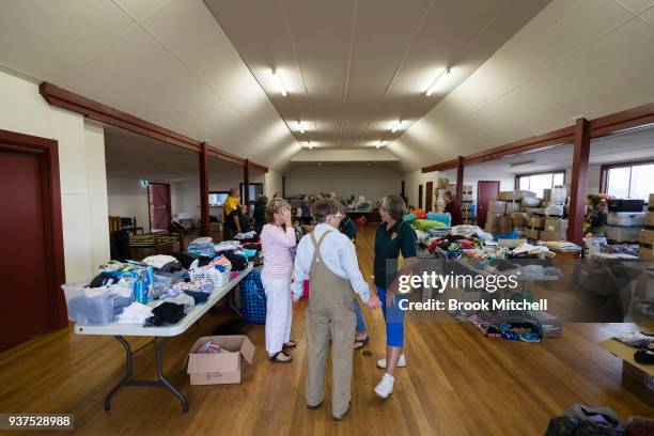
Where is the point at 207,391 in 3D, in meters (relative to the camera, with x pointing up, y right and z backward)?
(-1.35, -0.93, -2.27)

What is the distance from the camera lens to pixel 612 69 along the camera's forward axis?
3.14 metres

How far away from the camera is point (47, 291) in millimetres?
3092

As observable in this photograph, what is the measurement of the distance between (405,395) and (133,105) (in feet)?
14.7

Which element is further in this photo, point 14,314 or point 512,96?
point 512,96

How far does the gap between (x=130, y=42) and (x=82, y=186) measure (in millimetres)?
1664

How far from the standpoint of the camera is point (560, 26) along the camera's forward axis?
3.05 metres

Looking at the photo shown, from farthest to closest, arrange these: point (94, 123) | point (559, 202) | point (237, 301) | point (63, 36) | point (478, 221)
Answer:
point (478, 221)
point (559, 202)
point (237, 301)
point (94, 123)
point (63, 36)

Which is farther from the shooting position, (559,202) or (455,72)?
(559,202)

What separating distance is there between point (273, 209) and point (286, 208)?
120mm

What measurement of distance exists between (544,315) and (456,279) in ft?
3.19

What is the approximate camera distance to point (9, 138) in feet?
8.52

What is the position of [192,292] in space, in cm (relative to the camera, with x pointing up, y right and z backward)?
(-57, -103, -223)

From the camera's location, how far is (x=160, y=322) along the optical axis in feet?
5.96

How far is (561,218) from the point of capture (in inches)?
237

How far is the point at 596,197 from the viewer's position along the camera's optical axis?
247 inches

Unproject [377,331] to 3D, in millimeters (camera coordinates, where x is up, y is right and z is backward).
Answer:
(-1287, 574, -3307)

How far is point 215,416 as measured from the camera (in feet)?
6.61

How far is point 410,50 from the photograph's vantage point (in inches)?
158

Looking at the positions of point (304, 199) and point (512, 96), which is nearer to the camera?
point (512, 96)

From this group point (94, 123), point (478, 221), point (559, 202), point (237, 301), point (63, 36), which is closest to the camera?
point (63, 36)

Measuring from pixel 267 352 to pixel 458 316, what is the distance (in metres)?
2.36

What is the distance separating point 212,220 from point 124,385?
11367 millimetres
